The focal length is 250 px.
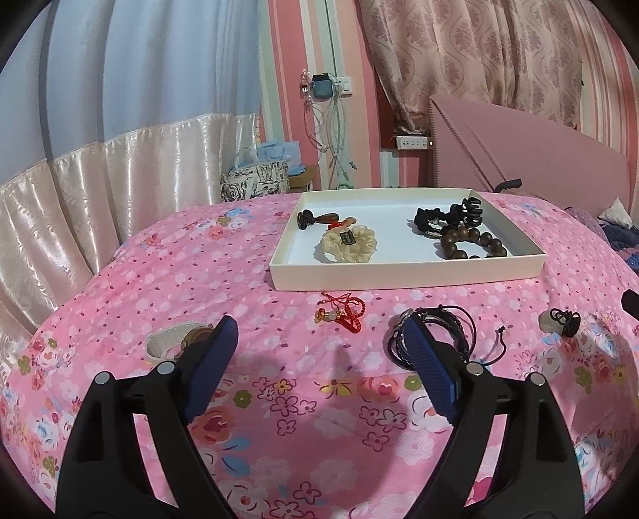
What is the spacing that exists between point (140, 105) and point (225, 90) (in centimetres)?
36.0

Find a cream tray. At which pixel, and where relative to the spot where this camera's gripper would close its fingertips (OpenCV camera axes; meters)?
[399,274], offset (0.079, -0.015, 0.102)

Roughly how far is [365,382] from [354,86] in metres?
1.129

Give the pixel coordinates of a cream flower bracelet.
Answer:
(346, 242)

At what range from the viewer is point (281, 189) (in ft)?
2.598

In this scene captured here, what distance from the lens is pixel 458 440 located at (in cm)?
4.0

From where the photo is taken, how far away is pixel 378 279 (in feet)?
0.781

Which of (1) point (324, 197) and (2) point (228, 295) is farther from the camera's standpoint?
(1) point (324, 197)

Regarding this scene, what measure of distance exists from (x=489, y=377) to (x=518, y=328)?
6.54 inches

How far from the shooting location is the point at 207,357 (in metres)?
0.076

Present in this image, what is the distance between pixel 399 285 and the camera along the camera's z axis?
240 mm

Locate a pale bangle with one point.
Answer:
(170, 339)

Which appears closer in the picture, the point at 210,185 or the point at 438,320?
the point at 438,320

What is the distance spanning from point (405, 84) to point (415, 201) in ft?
2.661

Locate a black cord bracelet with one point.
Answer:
(439, 333)

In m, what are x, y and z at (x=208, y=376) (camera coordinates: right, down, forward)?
(-0.039, 0.043, 0.073)

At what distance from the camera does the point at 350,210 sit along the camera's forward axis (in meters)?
0.424

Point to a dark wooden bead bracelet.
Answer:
(472, 237)

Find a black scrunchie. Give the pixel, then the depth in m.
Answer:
(429, 218), 0.344 m

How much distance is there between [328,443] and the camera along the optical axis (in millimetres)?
118

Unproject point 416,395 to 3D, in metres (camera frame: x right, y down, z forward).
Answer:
(0.067, 0.097, 0.139)

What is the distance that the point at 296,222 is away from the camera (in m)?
0.375

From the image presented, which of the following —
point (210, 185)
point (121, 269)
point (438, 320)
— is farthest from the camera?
point (210, 185)
